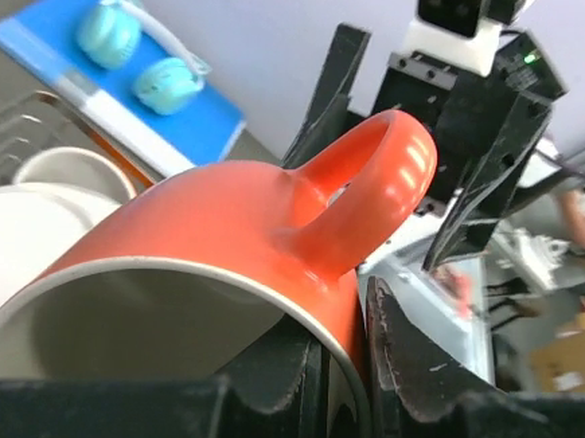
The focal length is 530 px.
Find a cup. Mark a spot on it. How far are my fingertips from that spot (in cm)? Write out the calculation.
Where the fingertips would meet: pixel (347, 288), depth ≈ 14.9 cm
Cup: pixel (63, 165), depth ≈ 48.5 cm
Forward = object depth - fingertip depth = 48.5 - 14.9 = 33.6 cm
Right of the fingertips ≈ -26.2 cm
Down from the fingertips ≈ -7.1 cm
Total distance = sqrt(forward^2 + right^2 + down^2) = sqrt(33.6^2 + (-26.2)^2 + (-7.1)^2) = 43.2 cm
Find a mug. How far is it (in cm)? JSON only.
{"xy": [231, 247], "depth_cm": 9.9}
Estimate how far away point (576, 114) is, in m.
0.87
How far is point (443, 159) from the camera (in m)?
0.34
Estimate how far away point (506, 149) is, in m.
0.30
